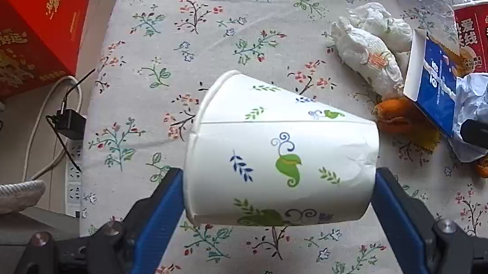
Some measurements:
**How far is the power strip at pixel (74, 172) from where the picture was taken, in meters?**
~0.402 meters

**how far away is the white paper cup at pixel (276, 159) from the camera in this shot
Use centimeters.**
~10.9 centimeters

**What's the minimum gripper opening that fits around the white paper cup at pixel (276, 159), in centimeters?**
~8.2 centimeters

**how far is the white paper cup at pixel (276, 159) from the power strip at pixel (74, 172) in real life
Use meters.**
~0.498 meters

